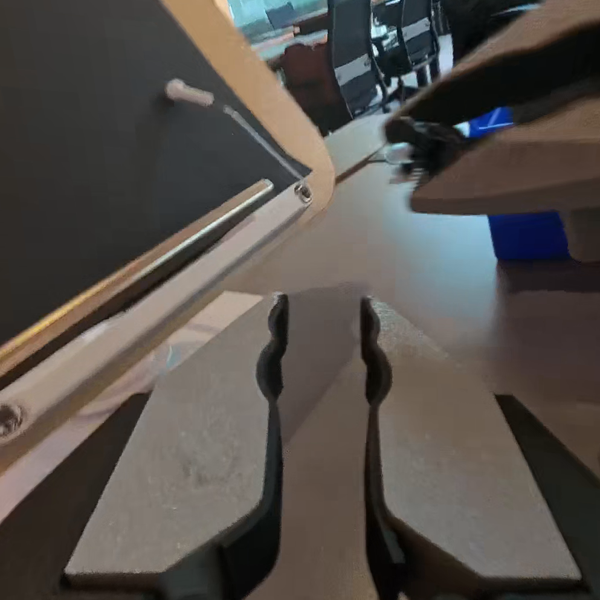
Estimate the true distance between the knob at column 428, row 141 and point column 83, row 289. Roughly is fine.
Around 0.16 meters, point to point.

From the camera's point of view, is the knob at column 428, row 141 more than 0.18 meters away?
No.

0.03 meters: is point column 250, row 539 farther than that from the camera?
Yes.

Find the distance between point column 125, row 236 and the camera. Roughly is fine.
Somewhere near 0.24 meters.

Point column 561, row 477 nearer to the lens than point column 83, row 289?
Yes.

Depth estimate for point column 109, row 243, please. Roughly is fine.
Point column 109, row 243 sits about 0.23 meters away.

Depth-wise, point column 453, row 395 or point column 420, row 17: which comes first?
That would be point column 453, row 395.

